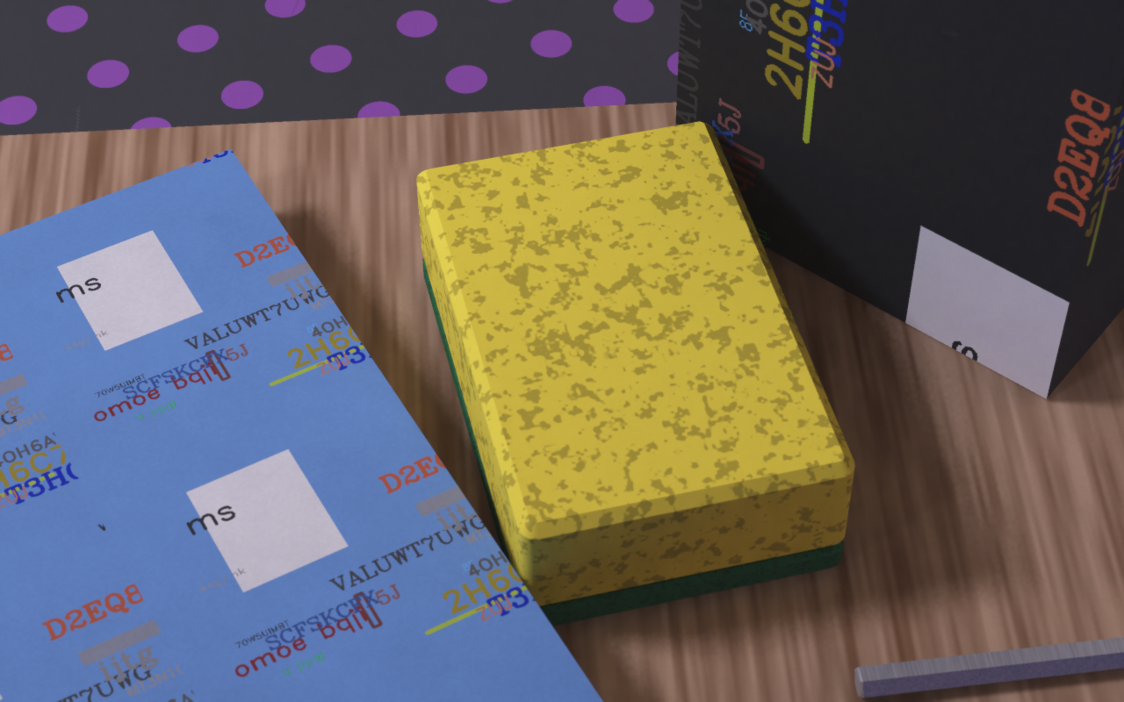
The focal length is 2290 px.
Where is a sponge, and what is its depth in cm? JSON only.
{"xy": [630, 374], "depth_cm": 40.7}
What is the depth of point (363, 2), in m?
0.52
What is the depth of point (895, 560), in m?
0.42
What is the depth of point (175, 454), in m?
0.41
